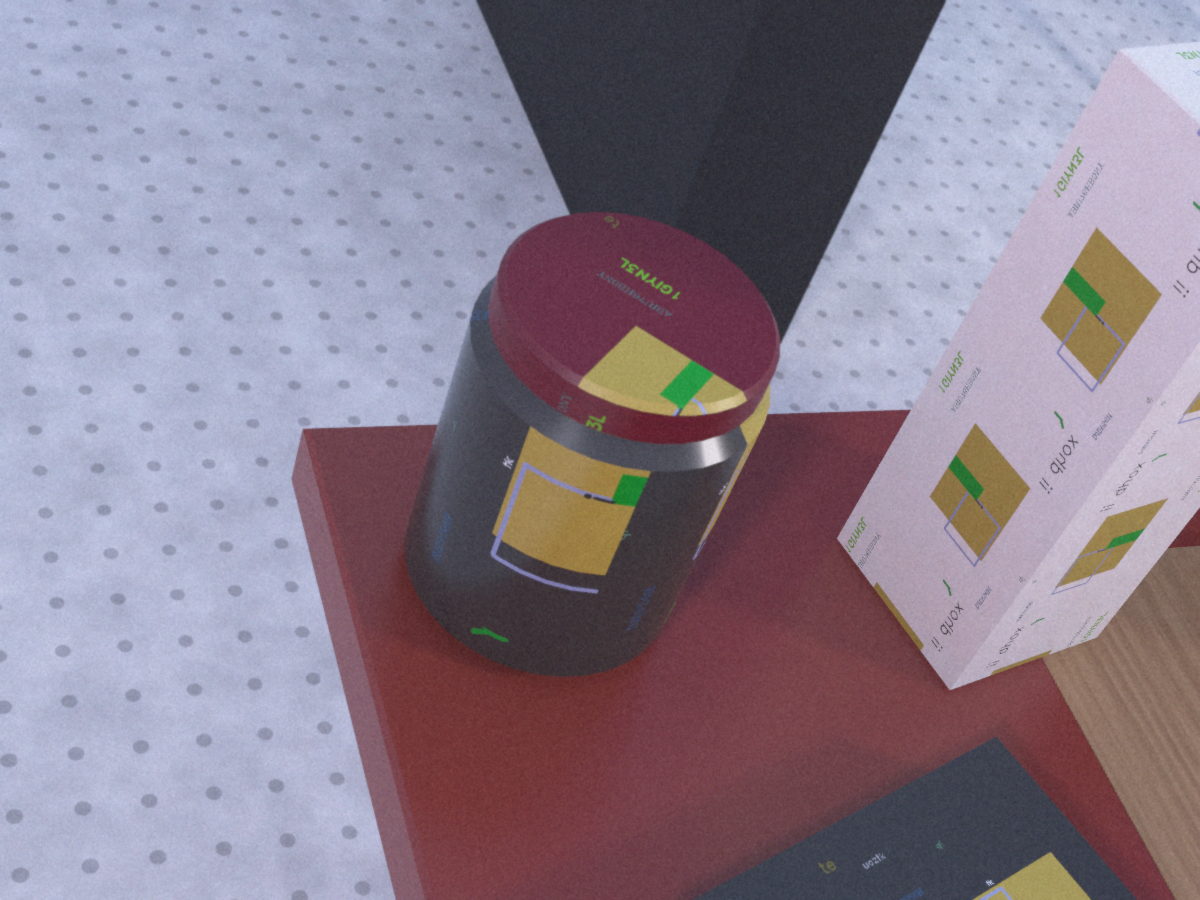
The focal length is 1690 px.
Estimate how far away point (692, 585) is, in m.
0.565
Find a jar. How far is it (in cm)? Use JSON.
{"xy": [588, 441], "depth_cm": 44.9}
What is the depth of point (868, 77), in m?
1.516
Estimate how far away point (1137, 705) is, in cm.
58.4
